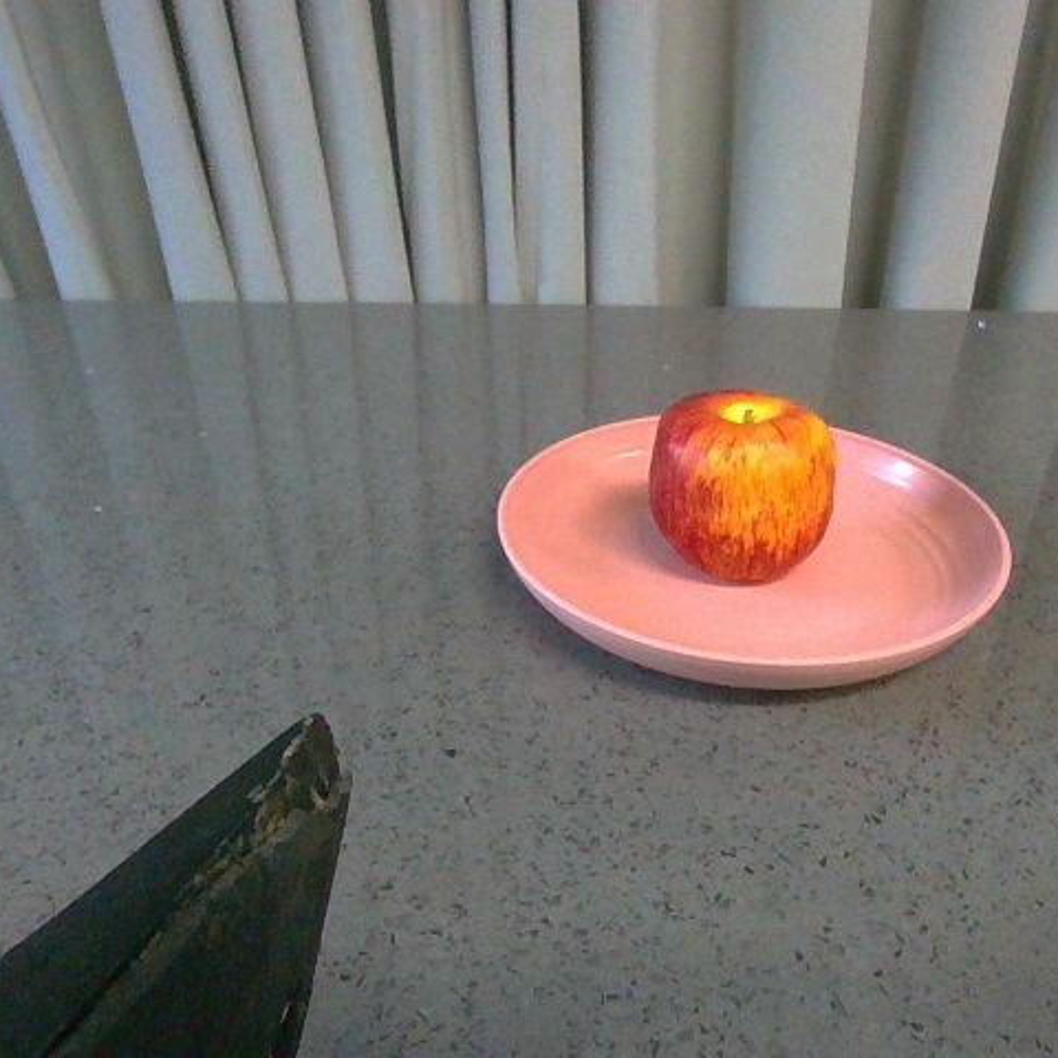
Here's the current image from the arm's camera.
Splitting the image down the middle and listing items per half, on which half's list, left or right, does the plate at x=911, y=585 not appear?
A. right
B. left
B
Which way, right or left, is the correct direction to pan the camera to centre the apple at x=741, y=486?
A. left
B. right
B
